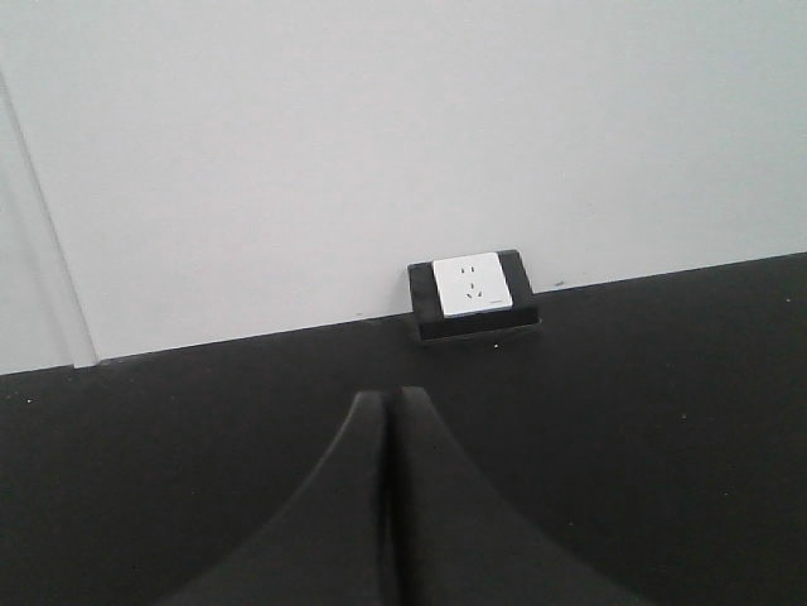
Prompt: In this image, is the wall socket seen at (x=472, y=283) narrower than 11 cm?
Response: Yes

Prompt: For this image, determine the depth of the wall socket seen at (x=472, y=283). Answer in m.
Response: 0.768 m

